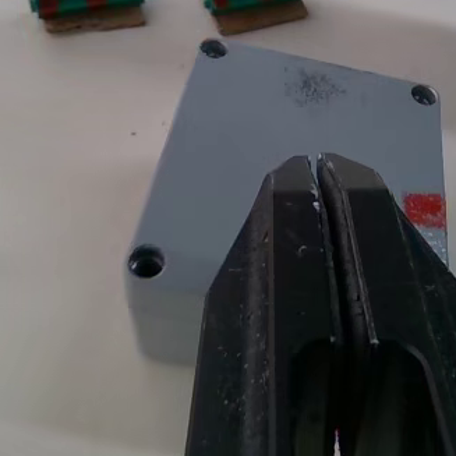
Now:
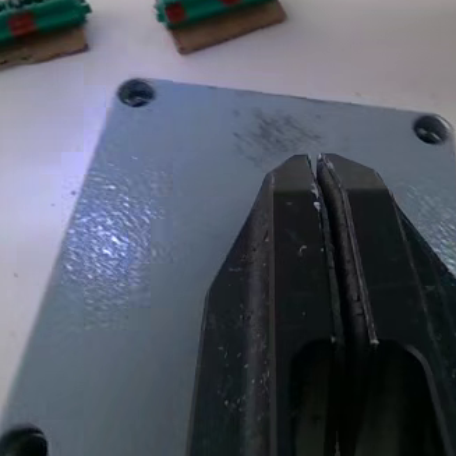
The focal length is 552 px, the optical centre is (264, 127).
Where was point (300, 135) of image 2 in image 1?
[332, 89]
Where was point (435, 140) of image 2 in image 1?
[426, 103]
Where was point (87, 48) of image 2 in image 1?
[144, 23]
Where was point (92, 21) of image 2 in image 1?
[149, 2]
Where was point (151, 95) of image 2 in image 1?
[224, 51]
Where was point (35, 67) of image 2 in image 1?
[102, 34]
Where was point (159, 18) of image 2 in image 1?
[206, 5]
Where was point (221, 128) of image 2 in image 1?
[272, 80]
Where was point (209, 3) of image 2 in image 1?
out of view
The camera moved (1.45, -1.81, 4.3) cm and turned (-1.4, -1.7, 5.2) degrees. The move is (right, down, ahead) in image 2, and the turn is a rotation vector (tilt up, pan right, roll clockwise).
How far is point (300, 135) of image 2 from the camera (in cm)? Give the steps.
Same point in image 1: (332, 89)
Lens distortion: small
Without the rotation = (332, 89) rotated by (1.4, 1.7, -5.2) degrees = (344, 68)
Disparity in y = 68 − 135 = -67 px
Pixels from centre = 68 − 127 = -59 px
Depth = (focal length × move down − pixels from centre × move ahead) ÷ disparity = (552 × (-1.81) − (-59) × 4.3) ÷ (-67) = (-999.12 − (-253.7)) ÷ (-67) = -745.42 ÷ (-67) = 11.1 cm
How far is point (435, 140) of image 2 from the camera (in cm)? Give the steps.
Same point in image 1: (426, 103)
Lens distortion: small
Without the rotation = (426, 103) rotated by (1.4, 1.7, -5.2) degrees = (441, 74)
Disparity in y = 74 − 140 = -66 px
Pixels from centre = 74 − 127 = -53 px
Depth = (focal length × move down − pixels from centre × move ahead) ÷ disparity = (552 × (-1.81) − (-53) × 4.3) ÷ (-66) = (-999.12 − (-227.9)) ÷ (-66) = -771.22 ÷ (-66) = 11.7 cm
